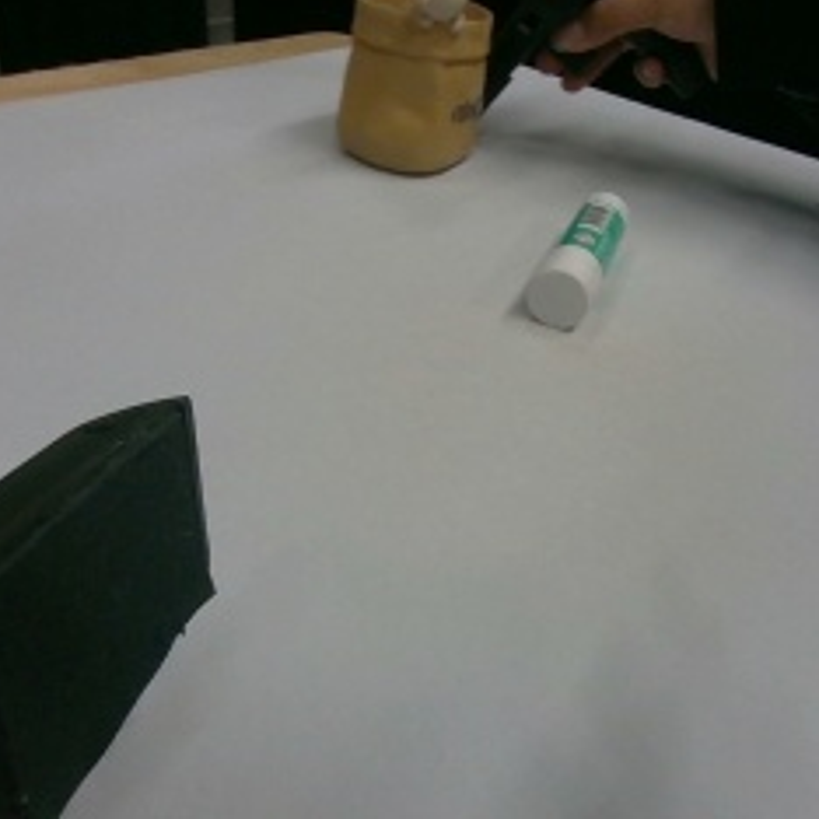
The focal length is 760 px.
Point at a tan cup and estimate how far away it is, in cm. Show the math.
Pixel: (414, 75)
Edges: (348, 71), (480, 93)
Size in pixels = √((480 − 348)² + (93 − 71)²) = 134 px
True size ≈ 6.9 cm
Distance from the camera = focal length × true size / size in pixels = 760 × 6.9 / 134 = 39.1 cm
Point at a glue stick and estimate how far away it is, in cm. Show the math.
Pixel: (561, 285)
Edges: (555, 247), (605, 272)
Size in pixels = √((605 − 555)² + (272 − 247)²) = 56 px
True size ≈ 2.3 cm
Distance from the camera = focal length × true size / size in pixels = 760 × 2.3 / 56 = 31.2 cm
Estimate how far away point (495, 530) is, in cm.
21.4
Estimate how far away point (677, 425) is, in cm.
26.9
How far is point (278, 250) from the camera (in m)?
0.32
